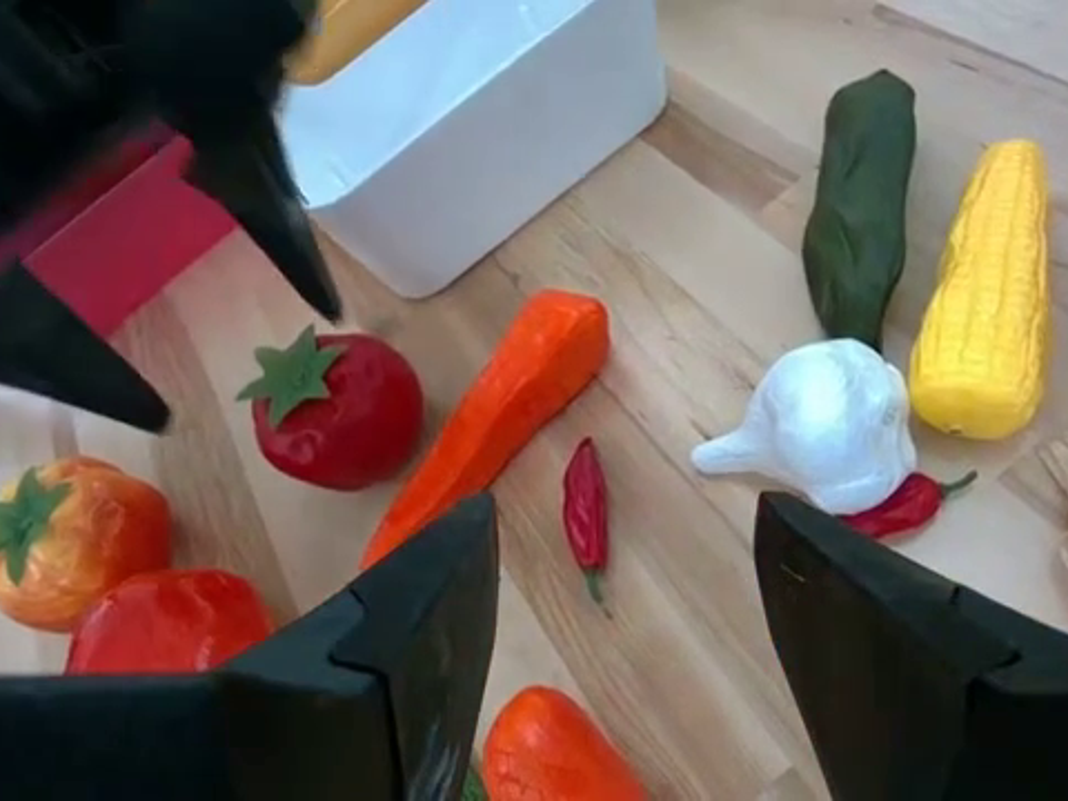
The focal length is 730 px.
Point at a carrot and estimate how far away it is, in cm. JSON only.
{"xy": [552, 352], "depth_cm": 29.1}
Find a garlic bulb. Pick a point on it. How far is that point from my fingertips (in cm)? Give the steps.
Where the fingertips would meet: pixel (628, 528), depth ≈ 10.9 cm
Garlic bulb: pixel (819, 437), depth ≈ 21.3 cm
Ahead = object depth − fingertip depth = 21.3 − 10.9 = 10.4 cm
Right of the fingertips ≈ 6.6 cm
Down from the fingertips ≈ -0.9 cm
Straight-line distance = √(ahead² + right² + down²) = √(10.4² + 6.6² + (-0.9)²) = 12.4 cm
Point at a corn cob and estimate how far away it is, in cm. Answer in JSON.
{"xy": [982, 343], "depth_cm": 22.6}
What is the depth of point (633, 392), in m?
0.30
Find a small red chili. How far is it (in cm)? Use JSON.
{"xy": [902, 512], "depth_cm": 23.1}
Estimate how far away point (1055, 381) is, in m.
0.24
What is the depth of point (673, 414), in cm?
29.2
